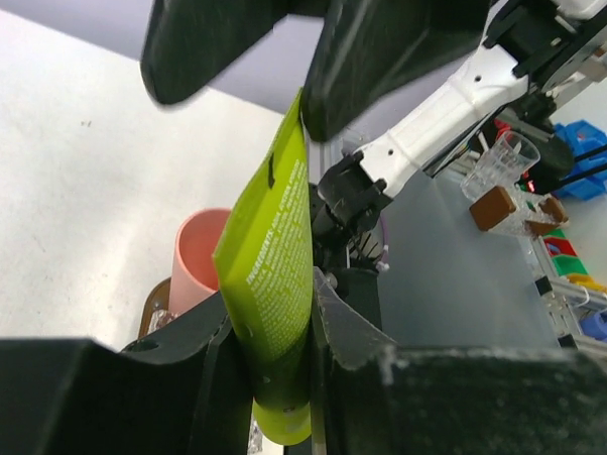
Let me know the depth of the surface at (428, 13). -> 12.0 cm
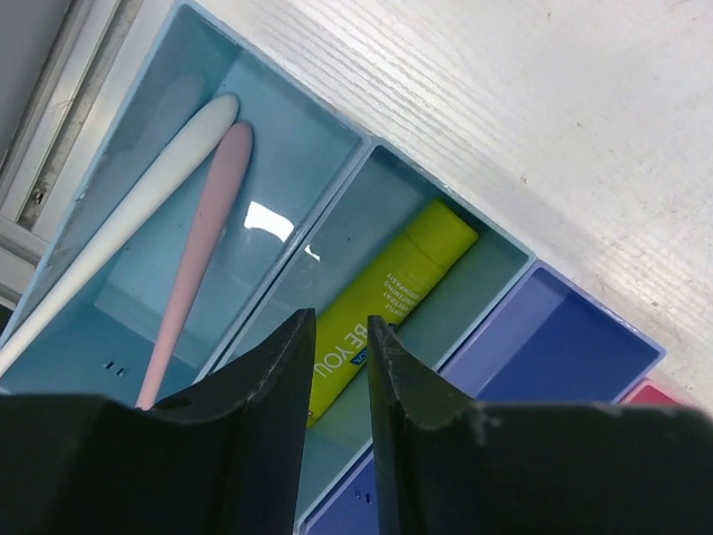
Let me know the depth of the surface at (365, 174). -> 21.8 cm
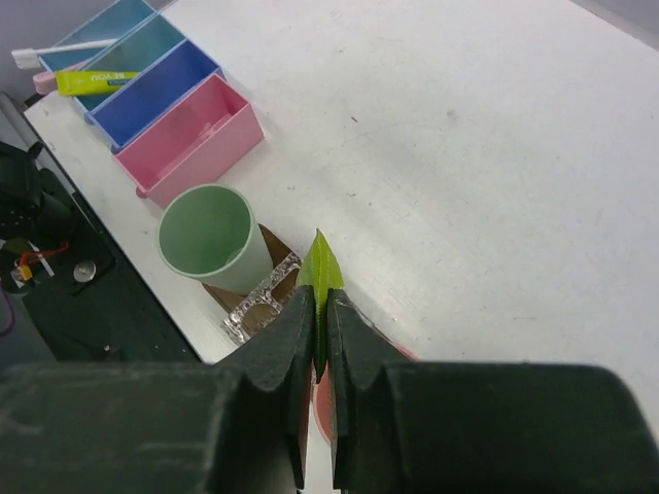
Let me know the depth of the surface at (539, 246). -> 46.2 cm
